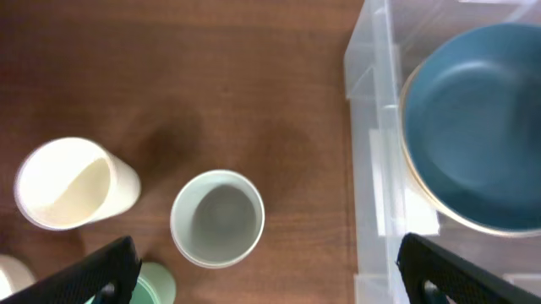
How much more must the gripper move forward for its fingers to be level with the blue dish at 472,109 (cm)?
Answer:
23.2 centimetres.
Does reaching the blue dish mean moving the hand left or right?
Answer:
Right.
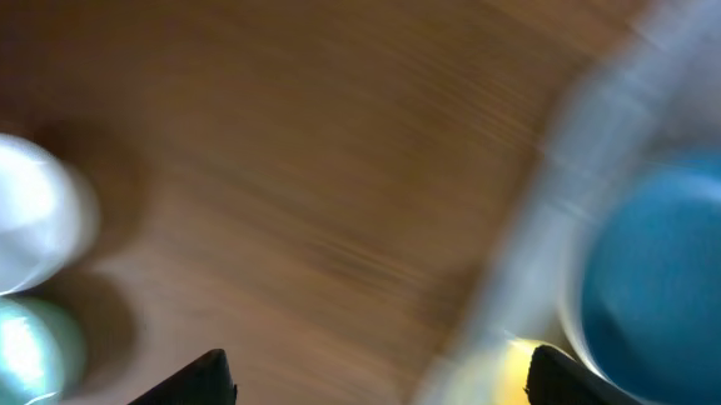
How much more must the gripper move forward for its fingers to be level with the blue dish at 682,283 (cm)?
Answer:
22.2 centimetres.
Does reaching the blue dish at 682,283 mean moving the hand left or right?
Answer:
Right.
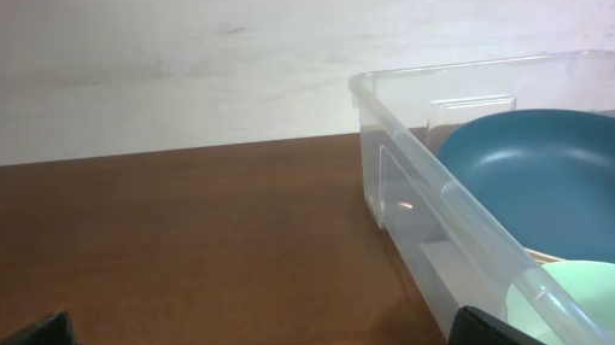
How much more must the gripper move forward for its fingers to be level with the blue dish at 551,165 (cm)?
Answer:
28.9 centimetres.
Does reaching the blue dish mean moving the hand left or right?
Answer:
Right.
